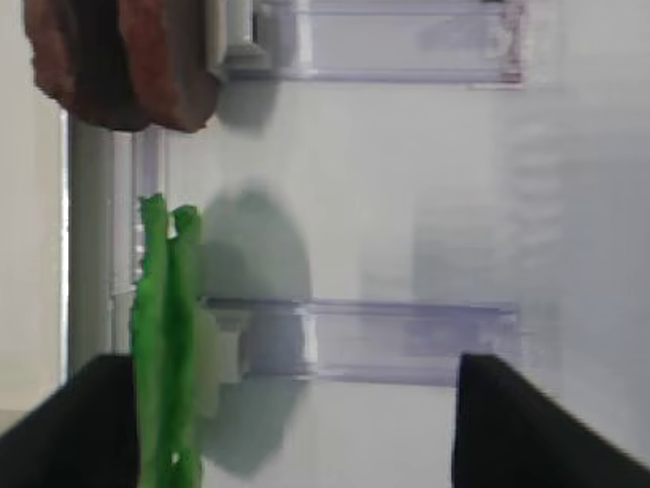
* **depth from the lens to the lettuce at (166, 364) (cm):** 23.7
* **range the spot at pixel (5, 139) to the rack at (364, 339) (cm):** 17.8
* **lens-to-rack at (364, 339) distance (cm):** 33.0
